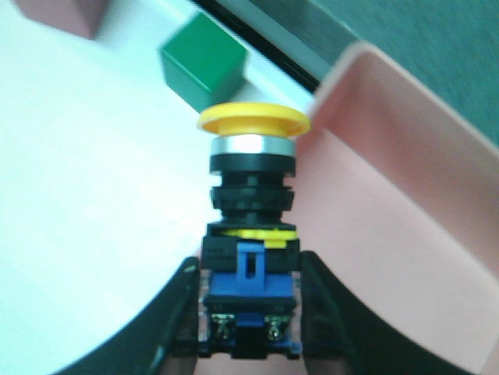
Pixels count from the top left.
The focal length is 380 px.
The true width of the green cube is 6.3 cm.
